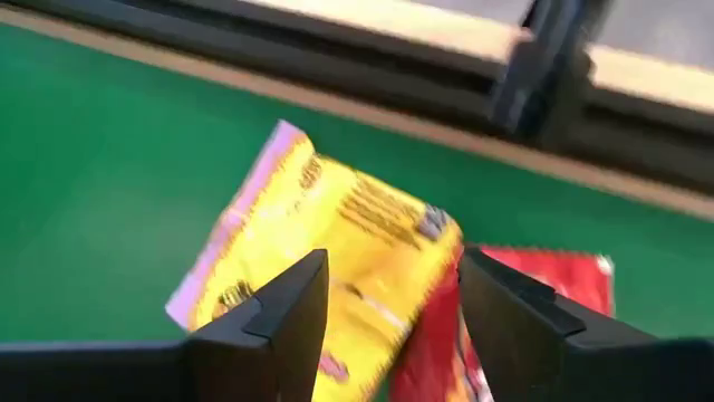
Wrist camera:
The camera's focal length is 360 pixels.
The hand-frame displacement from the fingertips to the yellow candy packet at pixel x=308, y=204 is 30 millimetres to the left, 10 millimetres up and 23 millimetres forward.
